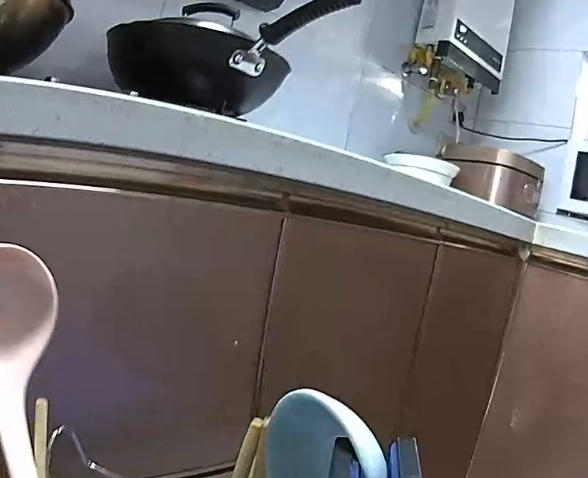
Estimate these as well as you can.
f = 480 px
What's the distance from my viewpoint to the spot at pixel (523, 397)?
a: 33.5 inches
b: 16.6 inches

a

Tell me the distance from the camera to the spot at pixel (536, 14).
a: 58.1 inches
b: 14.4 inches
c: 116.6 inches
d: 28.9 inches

a

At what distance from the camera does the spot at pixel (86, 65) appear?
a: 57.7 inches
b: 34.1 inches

b

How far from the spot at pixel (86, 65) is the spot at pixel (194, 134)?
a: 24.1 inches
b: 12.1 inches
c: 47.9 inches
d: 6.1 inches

a

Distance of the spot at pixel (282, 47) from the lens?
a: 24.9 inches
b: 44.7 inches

b

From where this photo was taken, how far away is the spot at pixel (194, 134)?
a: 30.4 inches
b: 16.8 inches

b

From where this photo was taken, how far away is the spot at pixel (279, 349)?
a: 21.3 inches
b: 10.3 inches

a

